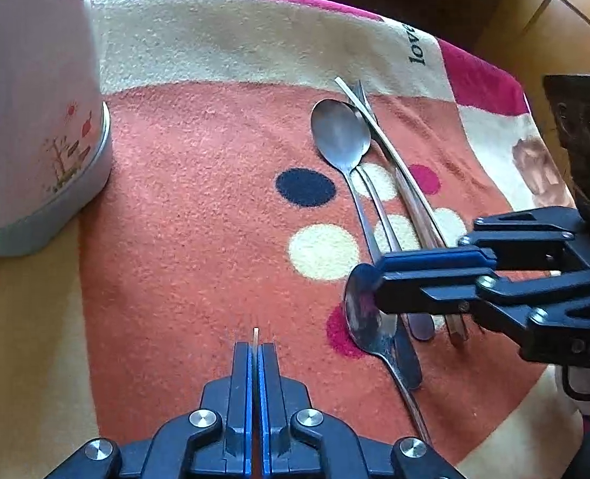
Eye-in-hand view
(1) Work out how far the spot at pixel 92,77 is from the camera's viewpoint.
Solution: The z-distance from the camera to the spot at pixel 92,77 is 103mm.
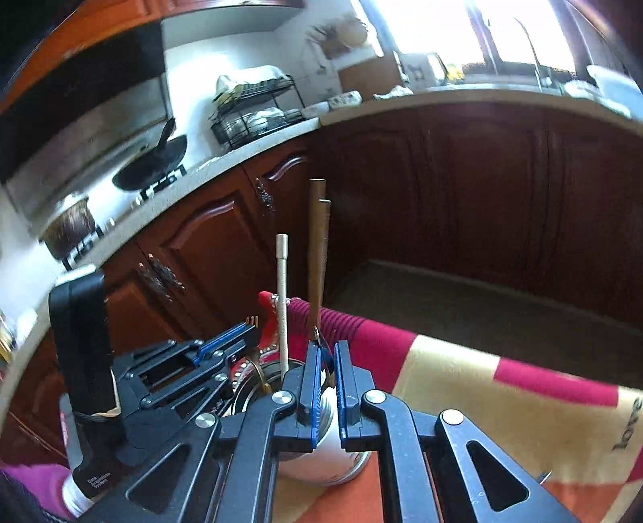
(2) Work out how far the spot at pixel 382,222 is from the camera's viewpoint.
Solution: The z-distance from the camera to the spot at pixel 382,222 is 1016mm.
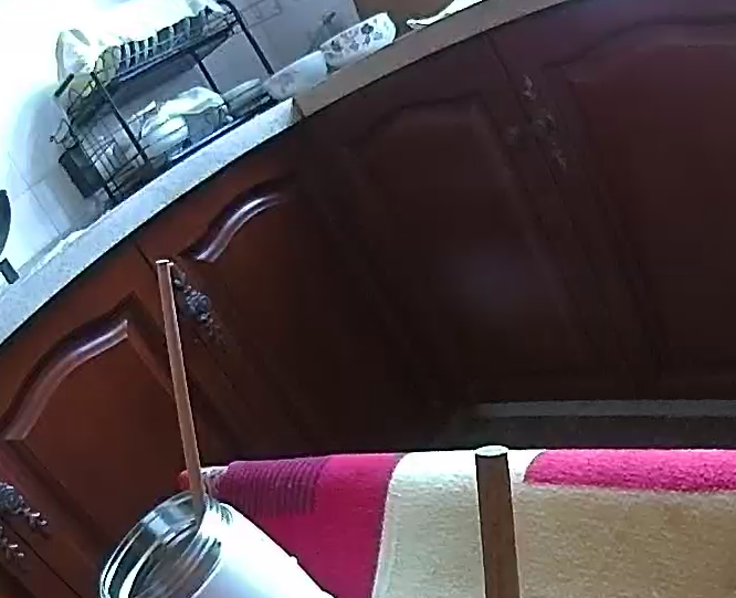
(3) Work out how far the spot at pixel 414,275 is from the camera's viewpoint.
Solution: The z-distance from the camera to the spot at pixel 414,275 is 1279mm.
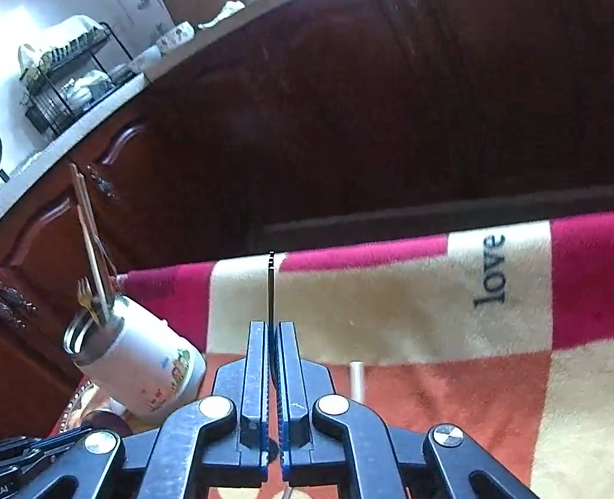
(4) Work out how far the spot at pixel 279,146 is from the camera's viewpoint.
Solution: The z-distance from the camera to the spot at pixel 279,146 is 1092mm.
